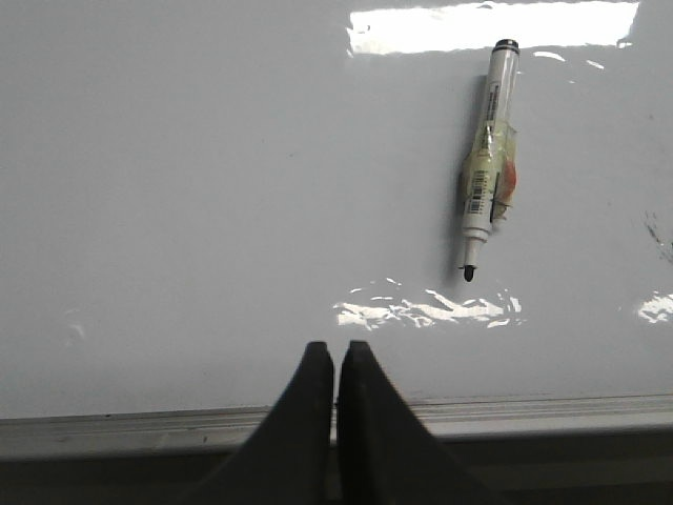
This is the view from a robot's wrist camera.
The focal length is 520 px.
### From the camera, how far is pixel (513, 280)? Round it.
29 cm

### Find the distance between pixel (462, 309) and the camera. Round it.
28 cm

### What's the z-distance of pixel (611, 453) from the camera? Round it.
27 cm

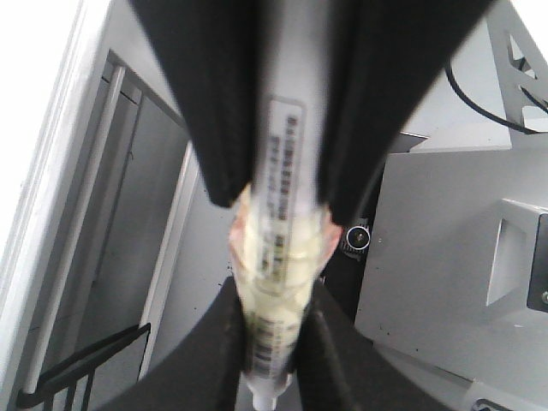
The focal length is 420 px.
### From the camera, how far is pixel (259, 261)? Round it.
8 cm

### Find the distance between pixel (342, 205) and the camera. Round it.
7 cm

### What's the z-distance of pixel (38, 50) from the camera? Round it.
24 cm

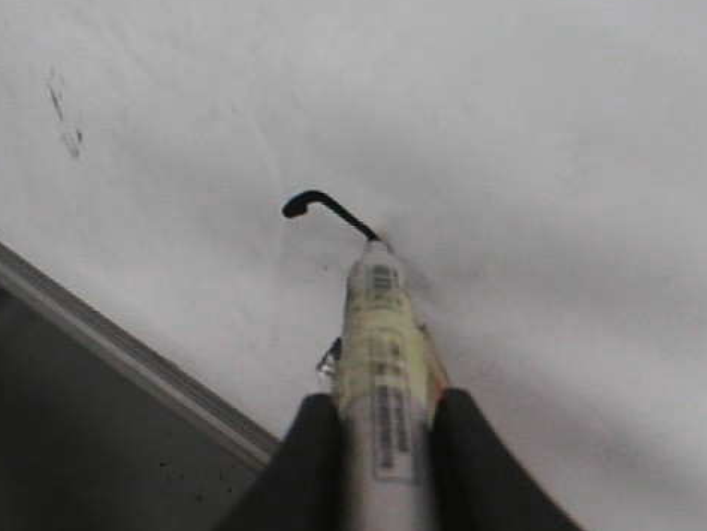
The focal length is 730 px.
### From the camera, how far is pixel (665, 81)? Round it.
14 cm

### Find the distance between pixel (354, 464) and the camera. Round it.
10 cm

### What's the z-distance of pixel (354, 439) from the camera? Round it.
11 cm

